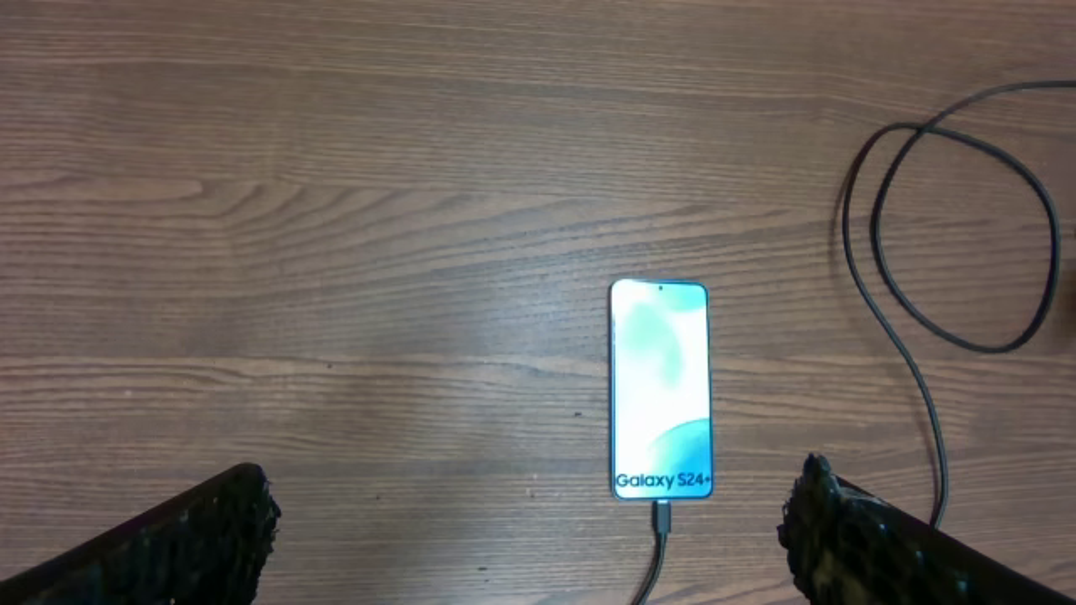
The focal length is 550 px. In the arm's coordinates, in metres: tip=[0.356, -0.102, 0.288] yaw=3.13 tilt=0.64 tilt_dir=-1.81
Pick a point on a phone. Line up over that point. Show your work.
Phone: at (659, 325)
Where the gripper would land: (465, 420)
Offset right in the image: about 0.141 m
Offset up in the image: about 0.071 m
Image right, in the arm's axes = (cos(yaw), sin(yaw)) = (cos(3.13), sin(3.13)) = (-1.000, 0.012)
Image up, in the arm's axes = (-sin(yaw), cos(yaw)) = (-0.012, -1.000)
Move = offset right * image right + offset up * image up = 0.141 * (-1.000, 0.012) + 0.071 * (-0.012, -1.000) = (-0.142, -0.069) m
New position = tip + move = (0.356, -0.102) + (-0.142, -0.069) = (0.214, -0.171) m
Length of the move = sqrt((-0.142)^2 + (-0.069)^2) = 0.158 m
Lined up to begin with (within 0.02 m)? 0.158 >= 0.02, so no
